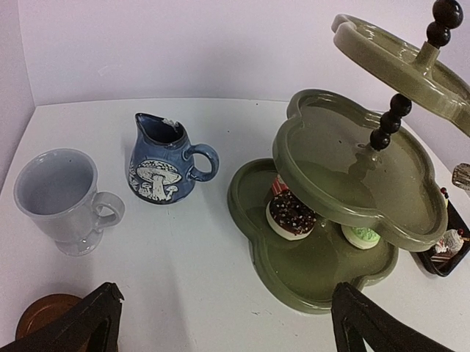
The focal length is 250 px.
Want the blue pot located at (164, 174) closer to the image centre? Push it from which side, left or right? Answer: Left
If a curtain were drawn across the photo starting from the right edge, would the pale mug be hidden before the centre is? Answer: No
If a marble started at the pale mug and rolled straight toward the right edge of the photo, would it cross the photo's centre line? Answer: Yes
